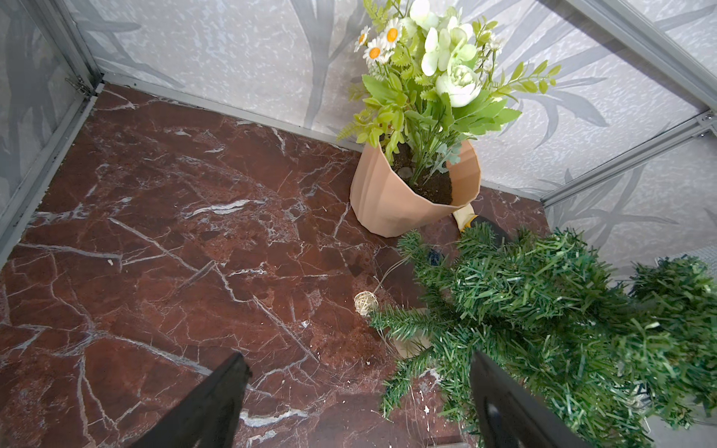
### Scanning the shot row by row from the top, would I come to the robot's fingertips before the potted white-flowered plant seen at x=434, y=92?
no

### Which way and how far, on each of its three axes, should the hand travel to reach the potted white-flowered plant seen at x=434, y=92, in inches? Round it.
3 right, then 3 up, then 10 forward

